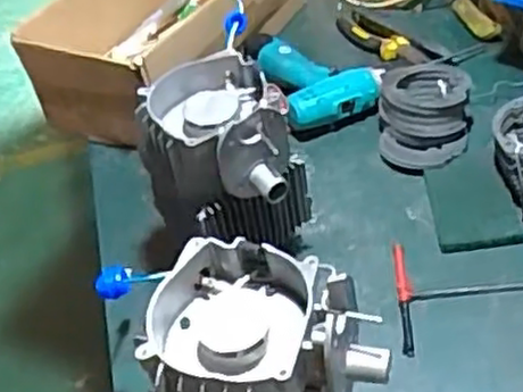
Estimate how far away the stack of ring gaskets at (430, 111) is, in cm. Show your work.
Edges: (423, 63), (423, 171)
Actual size across the line of sight: about 13.2 cm
Size in the image = 171 - 63 = 108 px
Focal length: about 780 px
Distance = focal length * actual size / size in the image = 780 * 13.2 / 108 = 95.3 cm
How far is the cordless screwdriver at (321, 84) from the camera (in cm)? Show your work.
Edges: (245, 48), (380, 88)
Actual size across the line of sight: about 18.9 cm
Size in the image = sqrt((380 - 245)^2 + (88 - 48)^2) = 141 px
Distance = focal length * actual size / size in the image = 780 * 18.9 / 141 = 104.6 cm
